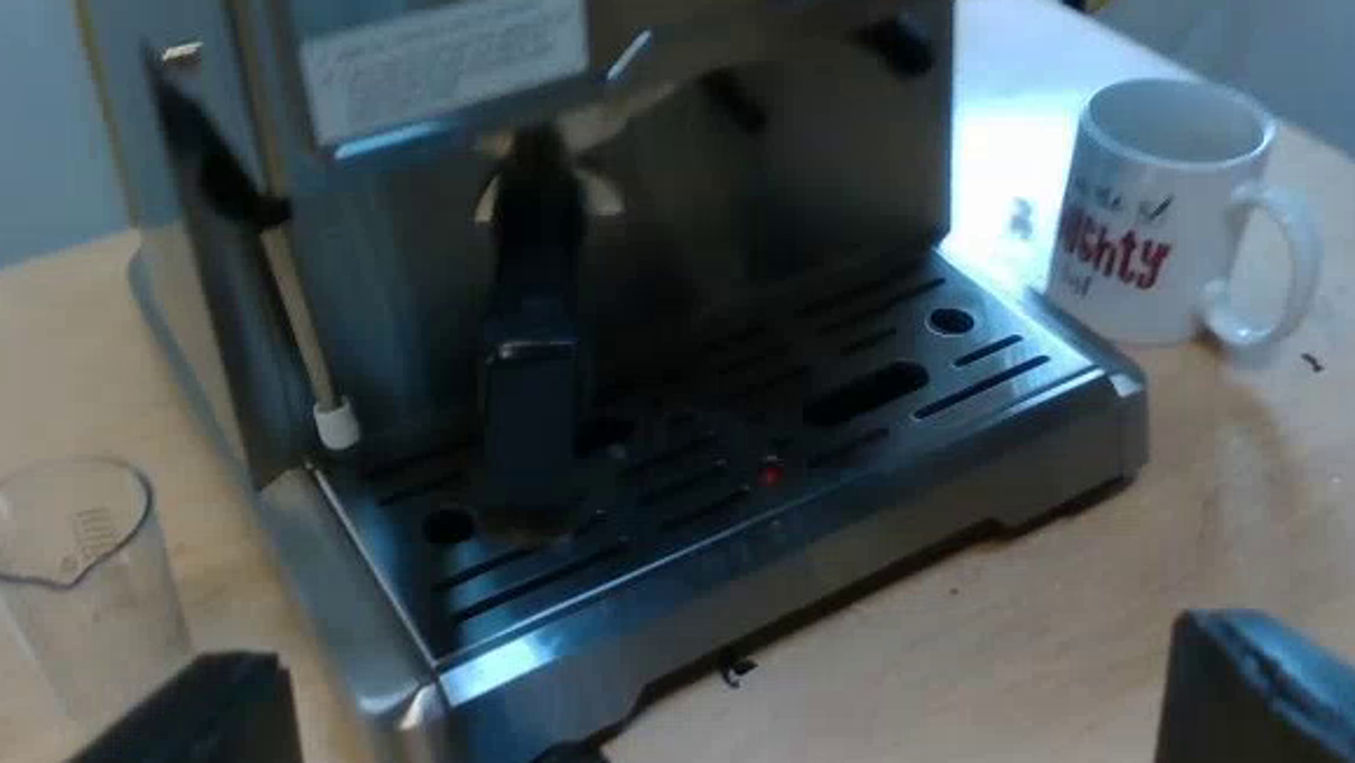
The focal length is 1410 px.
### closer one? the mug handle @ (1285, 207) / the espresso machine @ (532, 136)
The espresso machine

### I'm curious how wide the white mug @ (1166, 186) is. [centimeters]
10.6 centimeters

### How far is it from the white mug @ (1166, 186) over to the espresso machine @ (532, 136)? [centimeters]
32.0 centimeters

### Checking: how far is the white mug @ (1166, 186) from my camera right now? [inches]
23.4 inches

